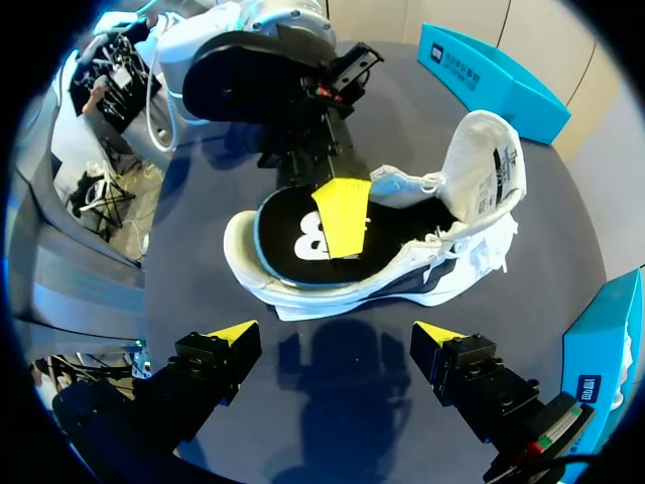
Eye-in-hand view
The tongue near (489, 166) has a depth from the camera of 95mm.
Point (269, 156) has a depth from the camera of 151mm.
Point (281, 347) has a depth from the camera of 200mm.
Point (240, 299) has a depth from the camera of 218mm.
